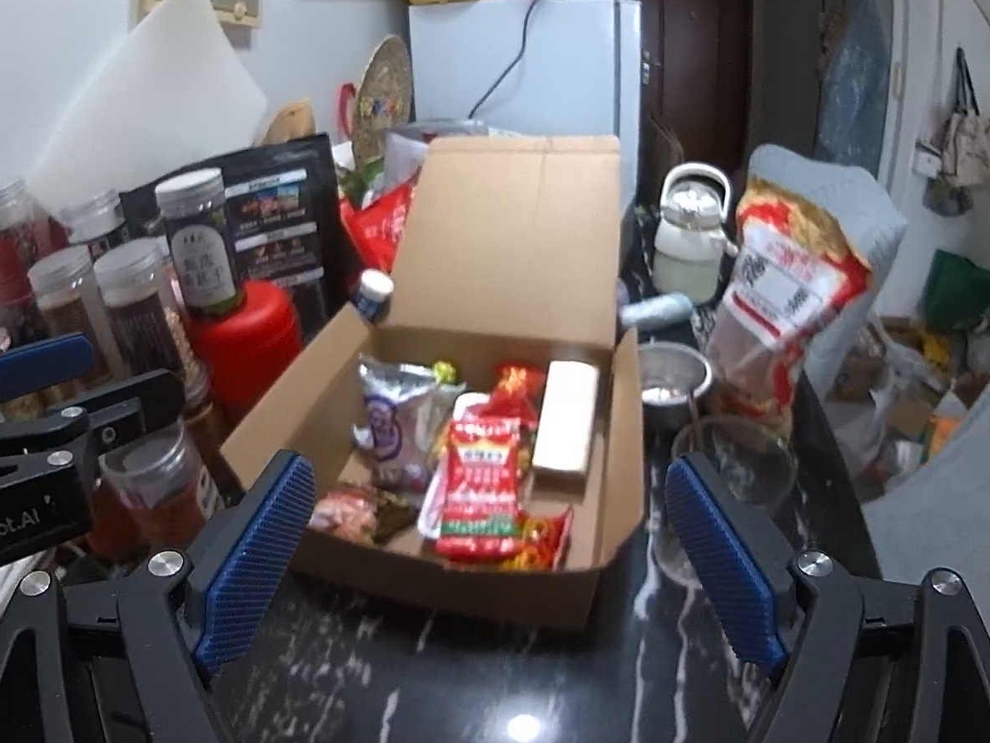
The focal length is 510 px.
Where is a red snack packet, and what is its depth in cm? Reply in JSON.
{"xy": [480, 516], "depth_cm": 34.2}
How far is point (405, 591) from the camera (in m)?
0.311
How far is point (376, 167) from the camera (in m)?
0.760
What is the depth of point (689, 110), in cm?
345.5
